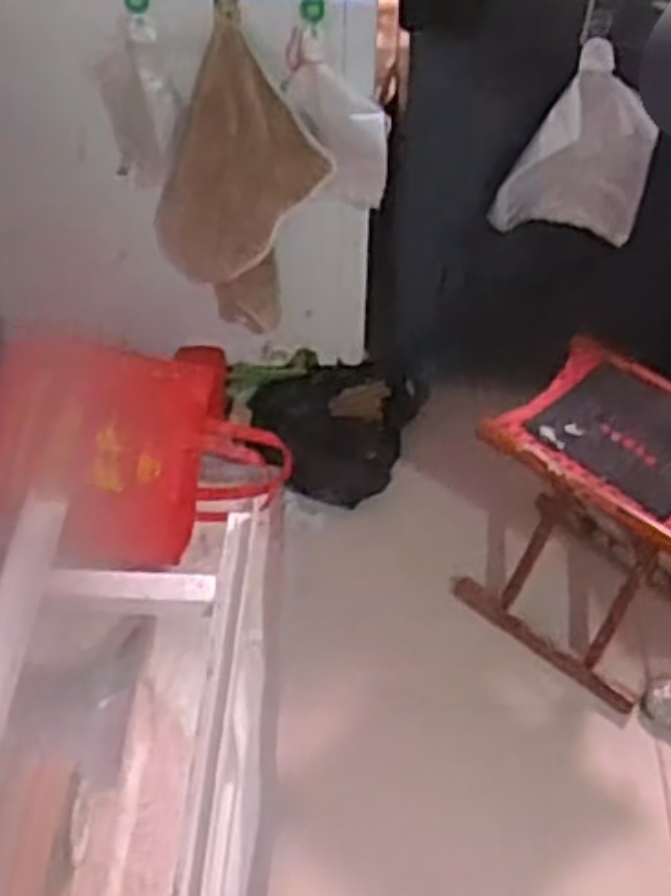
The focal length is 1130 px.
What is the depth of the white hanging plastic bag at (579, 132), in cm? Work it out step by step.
Endpoints: (608, 40), (497, 230)
Real span ≈ 33.2 cm
Span in pixels = √((608 − 497)² + (230 − 40)²) = 220 px
Depth = focal length × real span ÷ span in pixels = 1130 × 33.2 ÷ 220 = 170.5 cm
